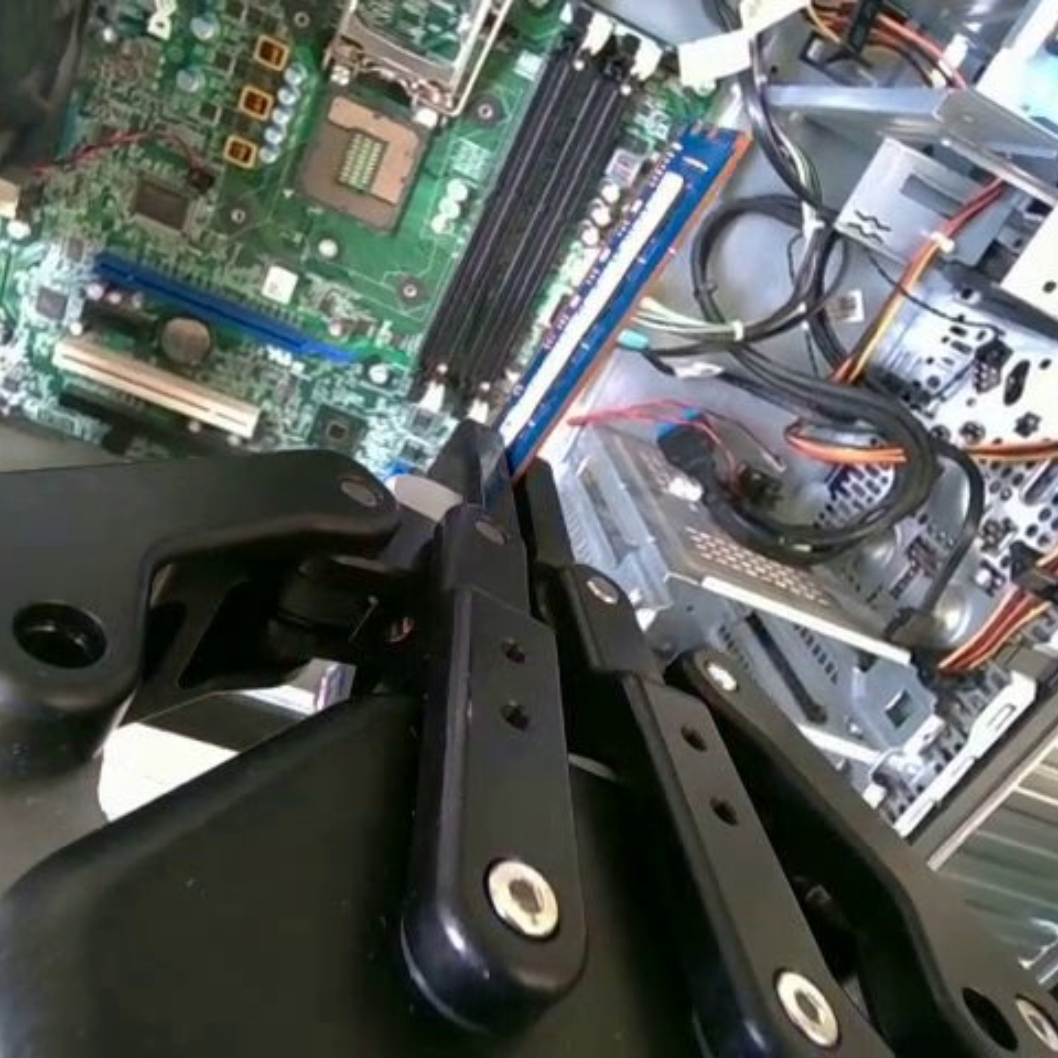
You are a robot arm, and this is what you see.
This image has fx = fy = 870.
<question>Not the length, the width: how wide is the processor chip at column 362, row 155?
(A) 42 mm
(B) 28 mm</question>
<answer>(A)</answer>
